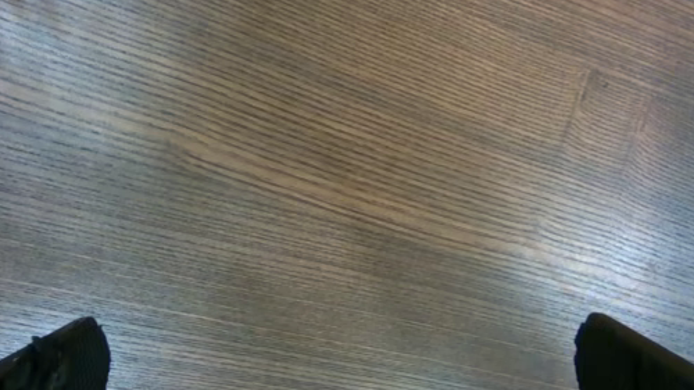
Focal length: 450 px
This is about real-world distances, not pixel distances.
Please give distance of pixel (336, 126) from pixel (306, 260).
As the crow flies, pixel (336, 126) to pixel (306, 260) is 0.057 m.
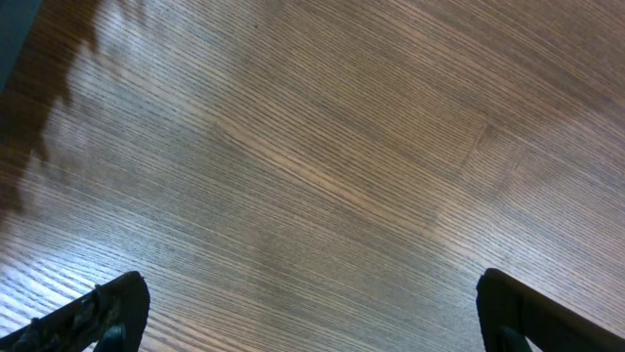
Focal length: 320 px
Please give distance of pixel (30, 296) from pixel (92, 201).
As the crow flies, pixel (30, 296) to pixel (92, 201) is 0.072 m.
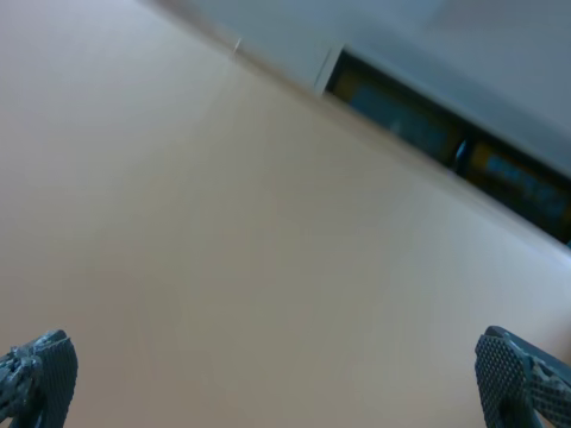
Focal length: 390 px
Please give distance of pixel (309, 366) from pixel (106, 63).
As the crow flies, pixel (309, 366) to pixel (106, 63) is 0.635 m.
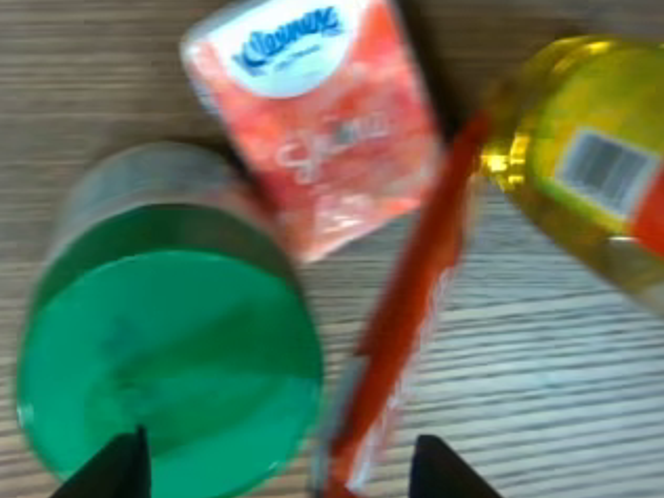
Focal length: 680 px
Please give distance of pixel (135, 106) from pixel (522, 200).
As the crow flies, pixel (135, 106) to pixel (522, 200) is 0.121 m.
